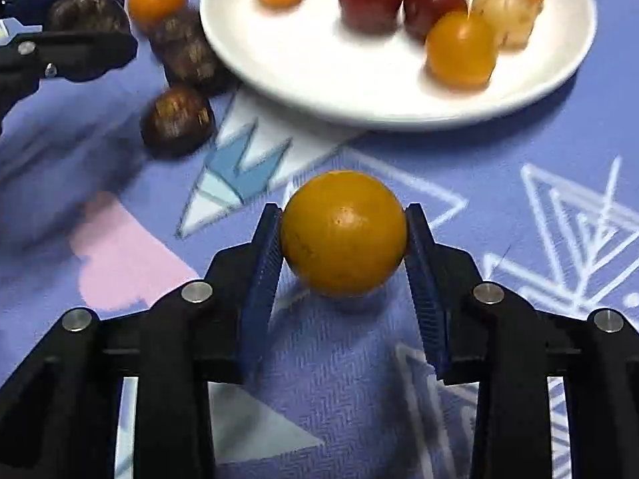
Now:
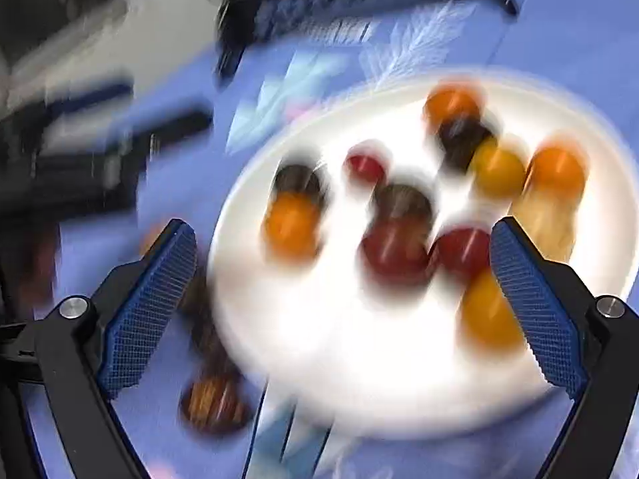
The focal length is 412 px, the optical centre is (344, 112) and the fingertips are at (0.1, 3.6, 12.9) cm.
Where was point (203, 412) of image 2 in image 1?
[168, 114]
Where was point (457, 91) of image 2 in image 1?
out of view
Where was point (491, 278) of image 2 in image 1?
[458, 13]
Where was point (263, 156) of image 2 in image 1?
out of view
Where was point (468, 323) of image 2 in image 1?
[433, 55]
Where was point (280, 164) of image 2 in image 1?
out of view
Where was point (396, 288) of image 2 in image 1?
[366, 31]
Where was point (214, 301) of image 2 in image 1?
[197, 25]
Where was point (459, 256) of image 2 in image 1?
out of view
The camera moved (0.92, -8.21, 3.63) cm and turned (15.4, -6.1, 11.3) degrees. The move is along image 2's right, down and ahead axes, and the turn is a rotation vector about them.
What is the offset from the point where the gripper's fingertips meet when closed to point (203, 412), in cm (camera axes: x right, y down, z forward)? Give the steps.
In image 1: (168, 114)
Lens distortion: too large to triangulate
Estimated depth: about 15.5 cm
Right of the camera: about -7.0 cm
Down from the camera: about 15.0 cm
From the fingertips = (right, down, depth) - fingertips = (-7.0, 15.0, 15.5) - (0.1, 3.6, 12.9) = (-7.1, 11.4, 2.6) cm
Between the fingers? no
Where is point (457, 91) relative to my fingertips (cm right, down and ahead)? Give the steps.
In image 1: out of view, so can't triangulate
Estimated depth: about 27.8 cm
Right of the camera: about 7.8 cm
Down from the camera: about -1.4 cm
From the fingertips = (right, down, depth) - fingertips = (7.8, -1.4, 27.8) - (0.1, 3.6, 12.9) = (7.7, -5.0, 14.9) cm
Between the fingers? no
